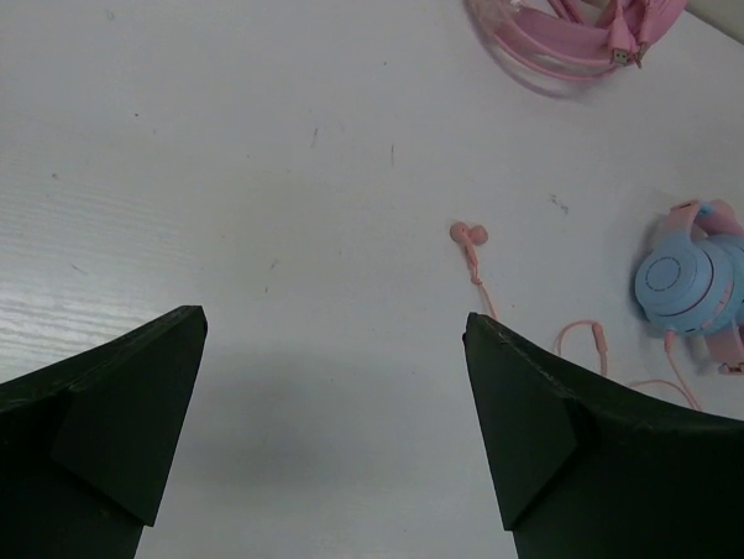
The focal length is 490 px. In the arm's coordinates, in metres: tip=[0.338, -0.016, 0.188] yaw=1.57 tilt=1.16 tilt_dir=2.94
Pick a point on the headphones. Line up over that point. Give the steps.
Headphones: at (690, 283)
Going straight down, the gripper lands at: (228, 352)
Gap right in the image ≈ 0.372 m
Gap up in the image ≈ 0.063 m
Image right, in the arm's axes = (cos(yaw), sin(yaw)) = (cos(1.57), sin(1.57)) = (0.001, 1.000)
Image up, in the arm's axes = (-sin(yaw), cos(yaw)) = (-1.000, 0.001)
Move = gap right * image right + gap up * image up = 0.372 * (0.001, 1.000) + 0.063 * (-1.000, 0.001) = (-0.063, 0.372) m
New position = tip + move = (0.338, -0.016) + (-0.063, 0.372) = (0.275, 0.356) m
Length of the move = sqrt((-0.063)^2 + 0.372^2) = 0.377 m
Lined up before moving (within 0.02 m)? 0.377 >= 0.02, so no
